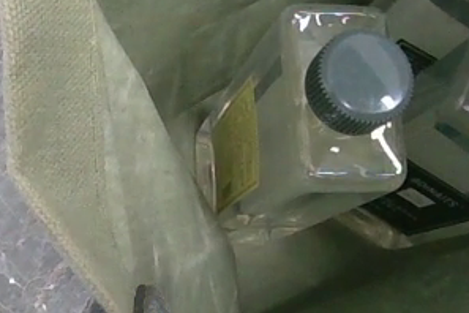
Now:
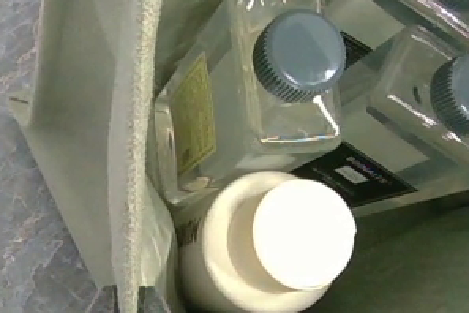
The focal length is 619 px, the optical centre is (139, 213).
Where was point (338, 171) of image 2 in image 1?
[400, 194]
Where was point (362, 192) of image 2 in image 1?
[427, 216]
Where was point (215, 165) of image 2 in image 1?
[259, 202]
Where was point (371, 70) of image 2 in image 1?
[439, 80]
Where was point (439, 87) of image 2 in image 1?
out of view
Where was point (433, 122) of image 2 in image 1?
out of view
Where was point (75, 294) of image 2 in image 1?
out of view
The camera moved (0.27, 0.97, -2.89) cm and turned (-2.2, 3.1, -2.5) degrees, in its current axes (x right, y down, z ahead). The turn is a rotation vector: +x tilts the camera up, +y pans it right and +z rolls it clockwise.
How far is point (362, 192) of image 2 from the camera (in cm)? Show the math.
Same point in image 1: (427, 216)
Lens distortion: small
With the camera's turn undone = (427, 216) rotated by (2.2, -3.1, 2.5) degrees = (387, 204)
Disparity in x = 387 - 362 = 25 px
Pixels from centre = 387 - 139 = 248 px
Depth = (focal length × move right - pixels from centre × move ahead) / disparity = (619 × 0.27 - 248 × (-2.89)) / 25 = (167.13 - (-716.72)) / 25 = 883.85 / 25 = 35.4 cm
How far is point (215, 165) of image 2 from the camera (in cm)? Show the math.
Same point in image 1: (259, 202)
Lens distortion: small
With the camera's turn undone = (259, 202) rotated by (2.2, -3.1, 2.5) degrees = (226, 183)
Disparity in y = 183 - 165 = 18 px
Pixels from centre = 183 - 213 = -30 px
Depth = (focal length × move down - pixels from centre × move ahead) / disparity = (619 × 0.97 - (-30) × (-2.89)) / 18 = (600.43 - 86.7) / 18 = 513.73 / 18 = 28.5 cm
